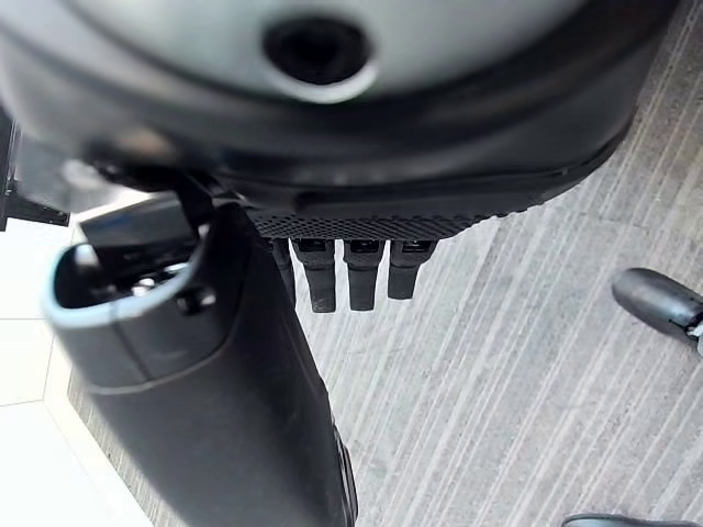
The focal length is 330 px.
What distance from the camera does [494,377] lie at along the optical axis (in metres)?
0.590

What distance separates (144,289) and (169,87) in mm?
32

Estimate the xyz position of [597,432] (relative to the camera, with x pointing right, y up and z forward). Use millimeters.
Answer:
(390, -249, 526)

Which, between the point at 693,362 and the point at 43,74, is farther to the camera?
the point at 693,362

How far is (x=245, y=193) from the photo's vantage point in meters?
0.063

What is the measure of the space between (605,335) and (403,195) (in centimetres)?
59.5

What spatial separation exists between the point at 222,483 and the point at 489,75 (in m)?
0.083

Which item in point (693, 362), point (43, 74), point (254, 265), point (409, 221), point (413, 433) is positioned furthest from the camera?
point (413, 433)

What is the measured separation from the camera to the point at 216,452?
6.0 cm

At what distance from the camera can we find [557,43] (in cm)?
4.6

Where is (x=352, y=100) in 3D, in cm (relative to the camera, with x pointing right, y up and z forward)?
(0.0, 2.6, 4.8)

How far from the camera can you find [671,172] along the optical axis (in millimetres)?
469

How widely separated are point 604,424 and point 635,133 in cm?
44.5

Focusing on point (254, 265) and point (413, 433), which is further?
point (413, 433)

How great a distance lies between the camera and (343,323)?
2.473 feet

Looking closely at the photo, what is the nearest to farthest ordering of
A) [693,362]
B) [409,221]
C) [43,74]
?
[43,74] < [409,221] < [693,362]

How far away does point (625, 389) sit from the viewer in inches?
19.84

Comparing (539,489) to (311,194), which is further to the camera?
(539,489)

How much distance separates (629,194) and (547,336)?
0.803ft

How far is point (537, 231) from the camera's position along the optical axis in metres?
0.548

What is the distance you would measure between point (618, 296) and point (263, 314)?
1.988ft

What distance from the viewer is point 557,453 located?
553 millimetres

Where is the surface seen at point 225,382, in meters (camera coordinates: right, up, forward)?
(-0.021, -0.018, 0.056)
